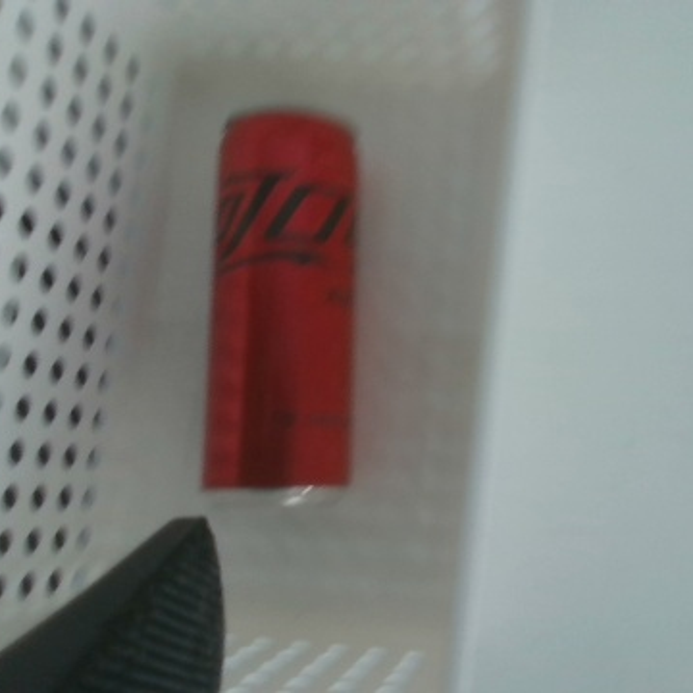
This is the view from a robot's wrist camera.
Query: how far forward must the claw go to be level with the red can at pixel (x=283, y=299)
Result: ~19.4 centimetres
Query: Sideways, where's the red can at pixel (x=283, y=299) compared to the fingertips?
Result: 6.7 centimetres left
